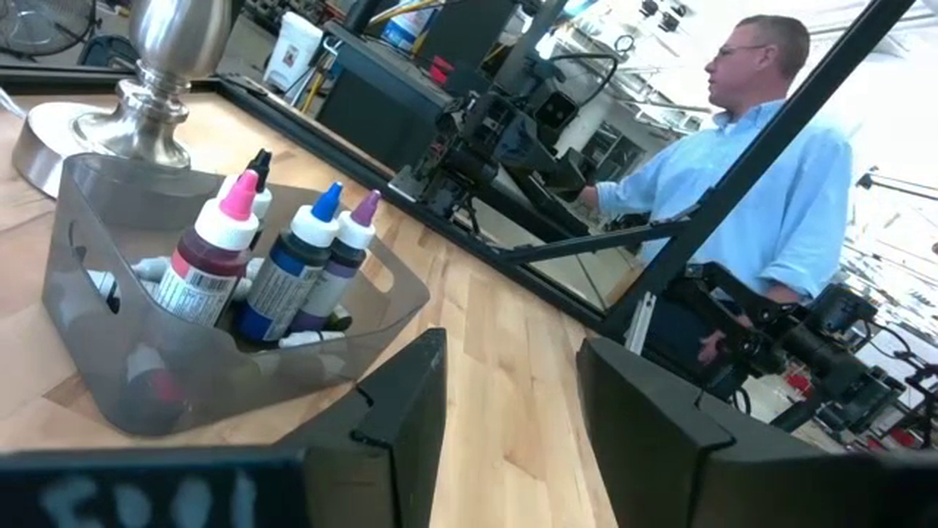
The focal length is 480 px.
Looking down the gripper's axis, the fingertips are behind the food coloring located at (279,272) by 146 millimetres.
The side offset from the fingertips to the food coloring located at (279,272) works out to 117 millimetres to the left.
